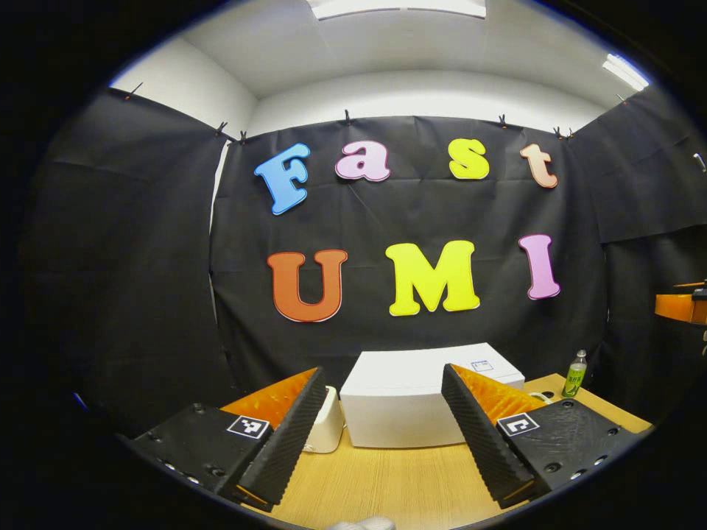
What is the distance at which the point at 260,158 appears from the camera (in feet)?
3.059

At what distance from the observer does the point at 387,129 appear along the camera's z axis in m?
0.881

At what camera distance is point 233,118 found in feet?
3.020

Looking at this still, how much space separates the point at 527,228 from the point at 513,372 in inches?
27.14

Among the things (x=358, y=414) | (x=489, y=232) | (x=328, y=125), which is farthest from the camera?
(x=328, y=125)

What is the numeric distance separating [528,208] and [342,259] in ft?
2.625

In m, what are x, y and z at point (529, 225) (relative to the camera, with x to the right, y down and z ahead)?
(0.708, -0.190, 0.749)

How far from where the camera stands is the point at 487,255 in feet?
2.562

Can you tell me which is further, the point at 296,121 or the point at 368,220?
the point at 296,121

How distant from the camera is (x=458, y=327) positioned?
2.521ft

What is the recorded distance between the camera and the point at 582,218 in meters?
0.628

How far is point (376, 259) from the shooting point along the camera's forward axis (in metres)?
0.837

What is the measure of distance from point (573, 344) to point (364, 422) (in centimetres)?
93.3

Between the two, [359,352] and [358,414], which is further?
[359,352]

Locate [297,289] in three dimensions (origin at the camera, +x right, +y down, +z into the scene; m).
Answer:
(-0.206, 0.101, 0.843)

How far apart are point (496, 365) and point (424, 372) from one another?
0.564 feet

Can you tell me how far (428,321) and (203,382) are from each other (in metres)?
0.923

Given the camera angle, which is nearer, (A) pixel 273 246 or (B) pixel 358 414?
(B) pixel 358 414

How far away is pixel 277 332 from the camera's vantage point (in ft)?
2.704

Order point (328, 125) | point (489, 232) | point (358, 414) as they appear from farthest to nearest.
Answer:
1. point (328, 125)
2. point (489, 232)
3. point (358, 414)

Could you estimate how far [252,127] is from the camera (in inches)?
39.82

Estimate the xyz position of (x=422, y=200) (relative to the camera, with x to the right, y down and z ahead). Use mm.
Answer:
(255, -280, 835)

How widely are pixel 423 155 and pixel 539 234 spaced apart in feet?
2.005
